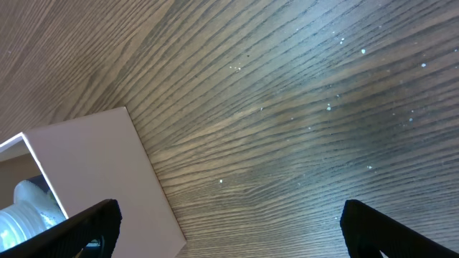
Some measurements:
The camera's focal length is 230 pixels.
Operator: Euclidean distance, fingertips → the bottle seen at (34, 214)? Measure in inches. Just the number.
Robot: 7.9
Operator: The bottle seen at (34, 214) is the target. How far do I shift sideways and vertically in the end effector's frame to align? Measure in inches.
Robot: left 6.6 and down 3.1
